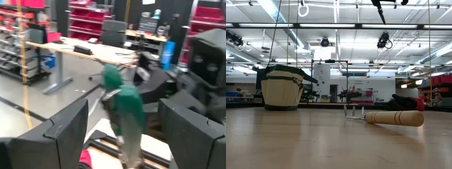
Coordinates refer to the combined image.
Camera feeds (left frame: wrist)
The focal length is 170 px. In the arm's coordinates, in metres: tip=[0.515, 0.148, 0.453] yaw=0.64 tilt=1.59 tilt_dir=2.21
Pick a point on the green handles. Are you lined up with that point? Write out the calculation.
Green handles: at (123, 108)
Going straight down, the gripper lands at: (124, 107)
Gap right in the image ~ -0.001 m
Gap up in the image ~ -0.002 m
Image right, in the arm's axes = (cos(yaw), sin(yaw)) = (cos(0.64), sin(0.64)) = (0.802, 0.597)
Image up, in the arm's axes = (-sin(yaw), cos(yaw)) = (-0.597, 0.802)
Move = gap right * image right + gap up * image up = -0.001 * (0.802, 0.597) + (-0.002) * (-0.597, 0.802) = (0.000, -0.002) m
Goal = tip + move = (0.515, 0.148) + (0.000, -0.002) = (0.515, 0.146) m
Length of the move = sqrt(0.000**2 + (-0.002)**2) = 0.002 m
Lined up (within 0.02 m)? 0.002 < 0.02, so yes
